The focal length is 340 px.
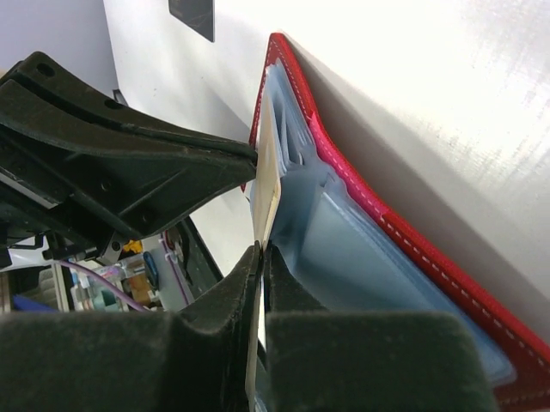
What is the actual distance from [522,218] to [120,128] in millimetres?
172

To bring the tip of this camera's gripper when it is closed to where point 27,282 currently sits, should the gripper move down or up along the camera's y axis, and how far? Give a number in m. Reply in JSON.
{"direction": "down", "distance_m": 0.482}

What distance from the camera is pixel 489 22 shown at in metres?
0.077

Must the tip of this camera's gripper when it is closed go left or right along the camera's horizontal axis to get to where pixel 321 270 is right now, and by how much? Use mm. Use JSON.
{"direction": "right", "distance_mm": 23}

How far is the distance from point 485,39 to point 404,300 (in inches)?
2.82

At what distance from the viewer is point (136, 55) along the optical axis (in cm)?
40.0

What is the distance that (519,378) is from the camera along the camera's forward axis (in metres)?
0.083

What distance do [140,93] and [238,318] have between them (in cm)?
43.5

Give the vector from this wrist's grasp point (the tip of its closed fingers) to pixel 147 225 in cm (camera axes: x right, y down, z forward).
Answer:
(-7.1, -0.9, 5.0)

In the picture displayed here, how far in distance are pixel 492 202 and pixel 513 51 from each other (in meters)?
0.036

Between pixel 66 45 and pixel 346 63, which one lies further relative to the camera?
pixel 66 45

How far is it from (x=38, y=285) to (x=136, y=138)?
2614 mm

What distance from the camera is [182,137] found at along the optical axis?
0.176 m

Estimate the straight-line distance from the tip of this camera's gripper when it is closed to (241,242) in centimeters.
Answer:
11.3

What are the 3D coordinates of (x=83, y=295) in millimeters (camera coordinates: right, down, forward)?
(-1249, 567, 2156)

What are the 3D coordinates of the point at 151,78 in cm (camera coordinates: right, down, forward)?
(-13.6, -14.1, 36.4)

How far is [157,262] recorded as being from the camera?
2.413 ft

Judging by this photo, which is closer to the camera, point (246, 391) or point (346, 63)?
point (246, 391)

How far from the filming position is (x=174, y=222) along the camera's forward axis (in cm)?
19.7

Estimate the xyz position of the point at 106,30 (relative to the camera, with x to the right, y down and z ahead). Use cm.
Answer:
(-28.8, -29.9, 56.1)

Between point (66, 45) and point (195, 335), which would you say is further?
point (66, 45)

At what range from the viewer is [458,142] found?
9.1cm

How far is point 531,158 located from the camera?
0.252 feet

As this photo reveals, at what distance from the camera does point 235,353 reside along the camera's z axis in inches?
2.21

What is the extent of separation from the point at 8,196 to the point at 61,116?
0.047 metres

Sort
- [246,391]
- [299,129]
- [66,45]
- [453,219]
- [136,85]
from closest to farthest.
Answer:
[246,391]
[453,219]
[299,129]
[136,85]
[66,45]

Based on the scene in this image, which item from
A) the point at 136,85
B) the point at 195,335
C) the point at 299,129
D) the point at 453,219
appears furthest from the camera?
the point at 136,85
